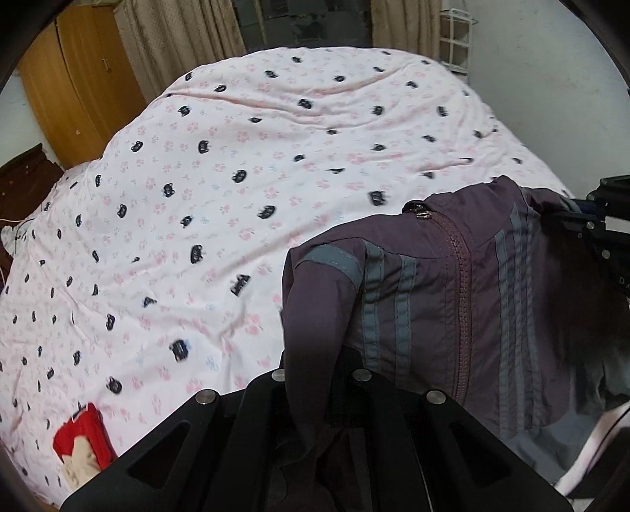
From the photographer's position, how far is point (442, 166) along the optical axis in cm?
40.9

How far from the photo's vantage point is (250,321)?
0.956ft

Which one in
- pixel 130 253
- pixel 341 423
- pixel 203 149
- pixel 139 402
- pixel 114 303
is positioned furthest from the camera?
pixel 203 149

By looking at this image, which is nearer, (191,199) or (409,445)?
(409,445)

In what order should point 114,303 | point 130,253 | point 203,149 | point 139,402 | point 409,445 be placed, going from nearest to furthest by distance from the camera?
point 409,445 → point 139,402 → point 114,303 → point 130,253 → point 203,149

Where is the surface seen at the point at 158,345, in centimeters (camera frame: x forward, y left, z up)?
(28.2, 22.5, -11.2)

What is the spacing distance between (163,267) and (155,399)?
8.85 inches

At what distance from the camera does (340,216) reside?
35.4cm

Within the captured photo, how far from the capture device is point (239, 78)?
43.8 cm

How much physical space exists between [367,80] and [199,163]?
1.569 feet

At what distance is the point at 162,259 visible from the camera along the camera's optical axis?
1.248 feet

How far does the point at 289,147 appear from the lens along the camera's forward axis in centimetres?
49.6

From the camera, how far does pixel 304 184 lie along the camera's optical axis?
410 mm

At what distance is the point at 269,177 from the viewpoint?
44.5cm

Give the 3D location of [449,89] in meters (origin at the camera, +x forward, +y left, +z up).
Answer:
(0.459, -0.372, 0.493)

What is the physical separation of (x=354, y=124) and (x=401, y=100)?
0.497 ft

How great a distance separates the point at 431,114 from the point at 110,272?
2.772ft

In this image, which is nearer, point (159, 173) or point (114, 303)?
point (114, 303)

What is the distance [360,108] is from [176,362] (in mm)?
646

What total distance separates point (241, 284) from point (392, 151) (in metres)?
0.385

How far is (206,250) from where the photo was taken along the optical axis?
0.366m

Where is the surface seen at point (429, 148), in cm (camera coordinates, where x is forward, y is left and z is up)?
(43.4, -24.5, 25.5)

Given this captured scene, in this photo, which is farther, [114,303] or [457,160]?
[457,160]
